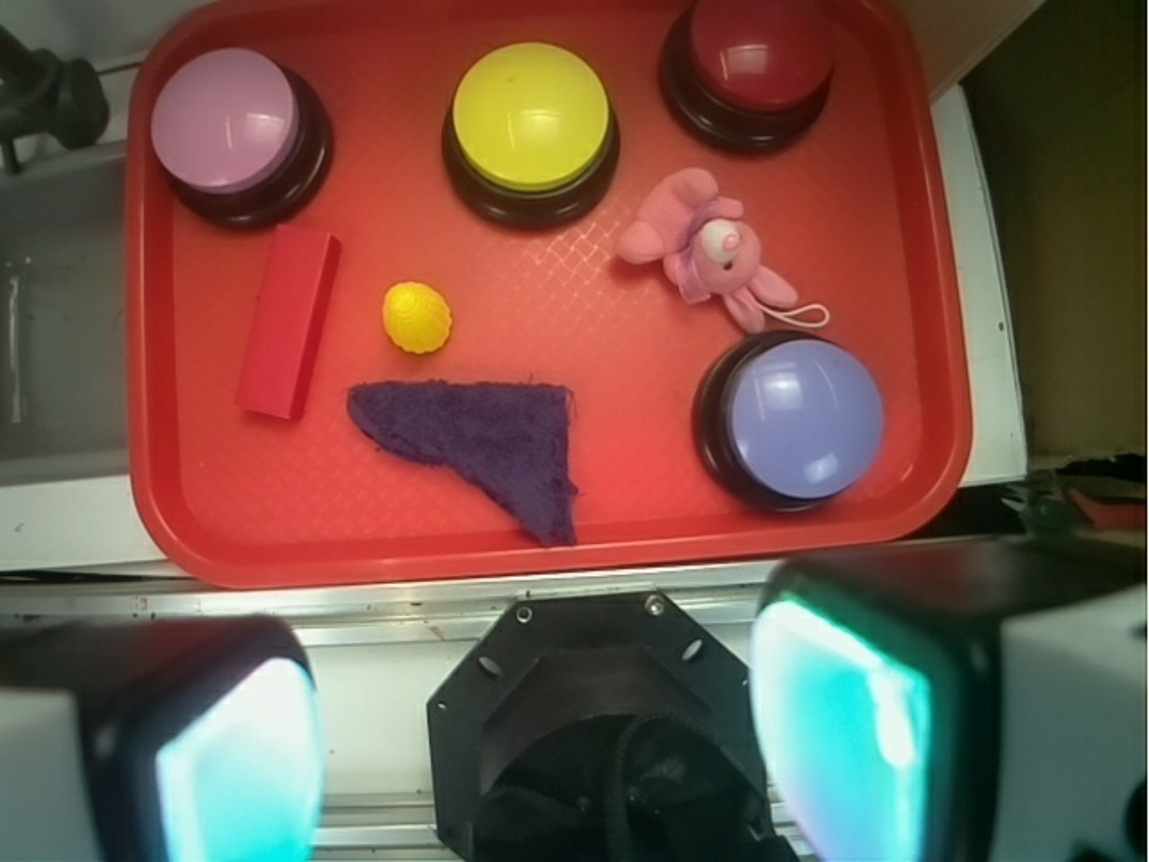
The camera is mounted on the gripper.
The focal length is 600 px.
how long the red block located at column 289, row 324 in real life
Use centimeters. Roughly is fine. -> approx. 9 centimeters
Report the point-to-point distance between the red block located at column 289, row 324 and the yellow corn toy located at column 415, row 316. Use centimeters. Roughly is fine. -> approx. 7 centimeters
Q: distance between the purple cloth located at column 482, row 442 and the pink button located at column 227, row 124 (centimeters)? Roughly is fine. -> approx. 20 centimeters
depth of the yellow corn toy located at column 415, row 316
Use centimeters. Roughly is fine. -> approx. 28 centimeters
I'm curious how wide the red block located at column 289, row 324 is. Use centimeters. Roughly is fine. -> approx. 3 centimeters
